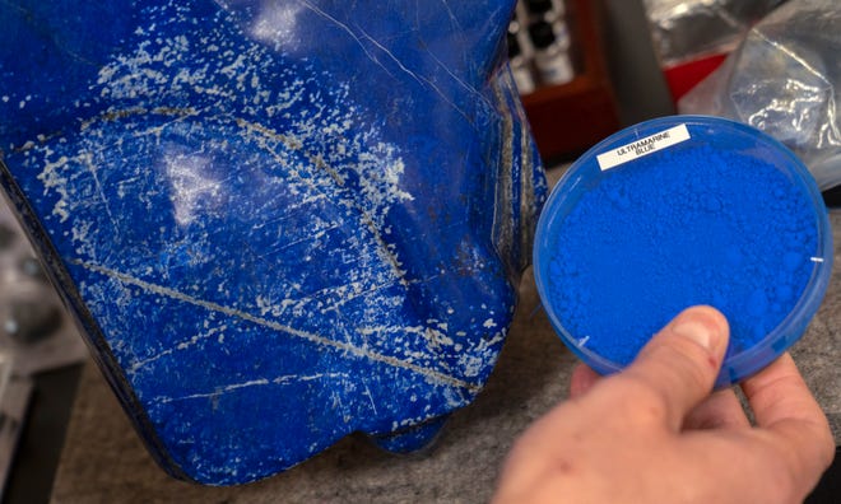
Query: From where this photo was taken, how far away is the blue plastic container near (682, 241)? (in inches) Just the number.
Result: 17.0
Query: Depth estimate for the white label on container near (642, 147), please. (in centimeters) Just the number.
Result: 45.1
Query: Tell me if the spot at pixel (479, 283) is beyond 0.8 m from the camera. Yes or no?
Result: no
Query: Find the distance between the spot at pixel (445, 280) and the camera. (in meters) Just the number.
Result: 0.456
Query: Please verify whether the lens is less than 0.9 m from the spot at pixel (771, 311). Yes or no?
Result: yes
